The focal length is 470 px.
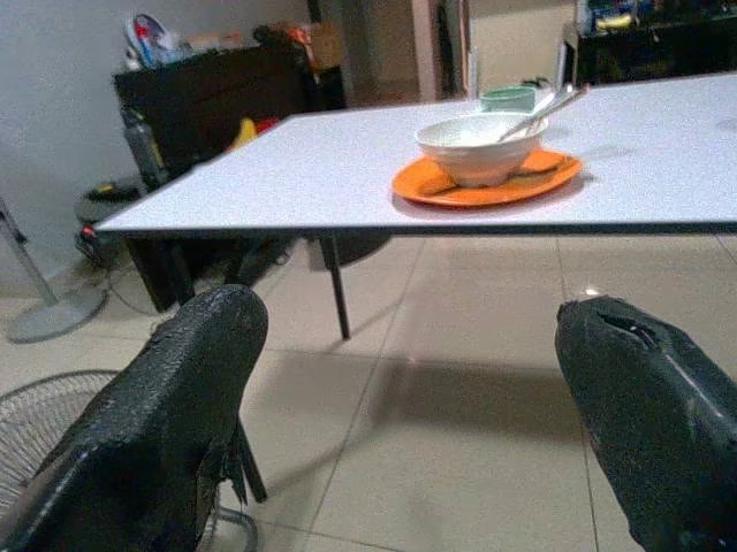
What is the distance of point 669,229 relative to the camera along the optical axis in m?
0.444

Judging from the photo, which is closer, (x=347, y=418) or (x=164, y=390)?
(x=164, y=390)

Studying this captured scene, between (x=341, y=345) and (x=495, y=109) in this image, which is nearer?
(x=495, y=109)

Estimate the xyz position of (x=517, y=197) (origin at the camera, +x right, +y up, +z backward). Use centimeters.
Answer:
(15.4, 8.6, -50.6)

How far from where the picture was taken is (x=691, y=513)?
0.064m

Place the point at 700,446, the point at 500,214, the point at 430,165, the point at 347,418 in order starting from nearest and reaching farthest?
the point at 700,446 → the point at 500,214 → the point at 430,165 → the point at 347,418

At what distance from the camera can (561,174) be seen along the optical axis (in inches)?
22.12

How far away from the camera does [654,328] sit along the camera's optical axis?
0.247 feet

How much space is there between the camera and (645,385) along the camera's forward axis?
0.235ft

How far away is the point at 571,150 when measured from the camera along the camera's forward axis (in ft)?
2.162

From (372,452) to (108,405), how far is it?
3.605 feet

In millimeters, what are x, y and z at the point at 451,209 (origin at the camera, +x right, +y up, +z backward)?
(88, 76, -530)

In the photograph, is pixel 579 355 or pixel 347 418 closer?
pixel 579 355

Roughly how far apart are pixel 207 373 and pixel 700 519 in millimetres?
71

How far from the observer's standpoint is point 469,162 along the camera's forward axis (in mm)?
527

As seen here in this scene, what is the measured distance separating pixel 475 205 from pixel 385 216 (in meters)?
0.102

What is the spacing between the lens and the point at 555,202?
20.07 inches

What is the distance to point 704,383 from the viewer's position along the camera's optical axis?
6.4 cm

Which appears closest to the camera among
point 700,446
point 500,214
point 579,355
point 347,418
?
point 700,446

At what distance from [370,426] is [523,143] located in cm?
83.6

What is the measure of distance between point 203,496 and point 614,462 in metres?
0.068

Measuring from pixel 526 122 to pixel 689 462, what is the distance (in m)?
0.580

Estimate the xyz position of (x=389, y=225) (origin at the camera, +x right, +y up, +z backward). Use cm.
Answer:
(1.8, 5.7, -52.5)
